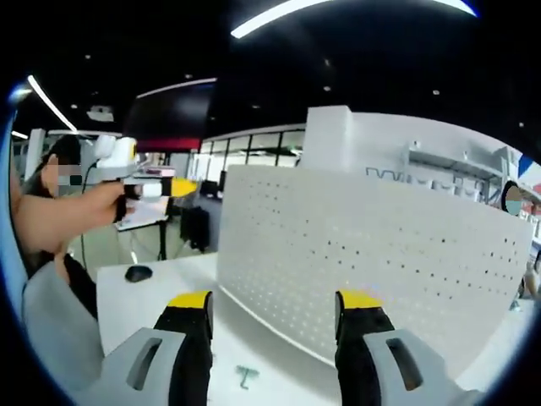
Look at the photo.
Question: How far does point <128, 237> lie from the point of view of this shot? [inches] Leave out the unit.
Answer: 84.7

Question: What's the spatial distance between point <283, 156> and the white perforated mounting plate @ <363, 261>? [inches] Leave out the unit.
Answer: 157.5

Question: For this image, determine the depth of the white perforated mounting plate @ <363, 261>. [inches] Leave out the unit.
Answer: 9.5

